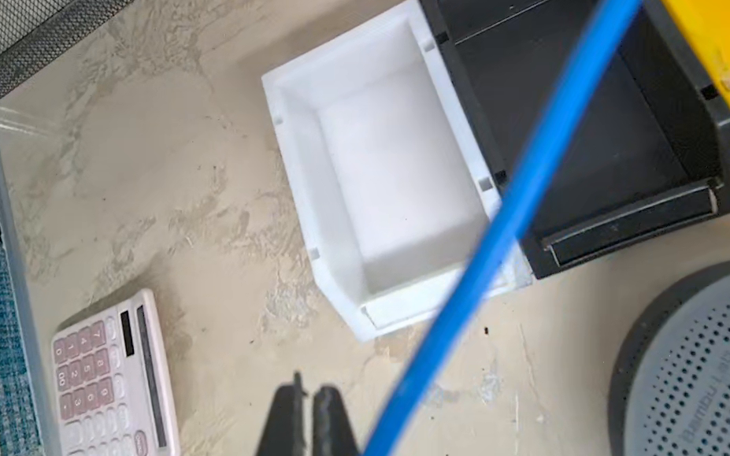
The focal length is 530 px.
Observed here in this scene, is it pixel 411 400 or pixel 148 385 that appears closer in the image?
pixel 411 400

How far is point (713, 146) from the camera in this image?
0.304 m

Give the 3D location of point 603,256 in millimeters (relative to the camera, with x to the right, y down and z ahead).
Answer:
(142, 12, 345)

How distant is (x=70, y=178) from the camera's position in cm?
50.8

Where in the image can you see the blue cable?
(564, 113)

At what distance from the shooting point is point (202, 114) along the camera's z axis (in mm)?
468

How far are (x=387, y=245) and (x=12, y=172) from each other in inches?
16.37

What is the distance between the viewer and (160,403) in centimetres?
41.4

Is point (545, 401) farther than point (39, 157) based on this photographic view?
No

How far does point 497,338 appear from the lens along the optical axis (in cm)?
39.0

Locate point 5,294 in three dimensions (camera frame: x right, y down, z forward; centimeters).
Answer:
(-40.1, 6.8, 57.5)

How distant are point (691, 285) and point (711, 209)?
1.91 inches

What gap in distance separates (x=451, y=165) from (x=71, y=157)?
37.9 cm

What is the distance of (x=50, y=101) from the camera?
52.5cm

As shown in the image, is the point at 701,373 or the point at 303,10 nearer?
the point at 701,373

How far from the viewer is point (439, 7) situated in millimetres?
334

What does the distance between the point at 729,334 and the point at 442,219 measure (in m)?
0.171

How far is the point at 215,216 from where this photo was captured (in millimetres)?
457
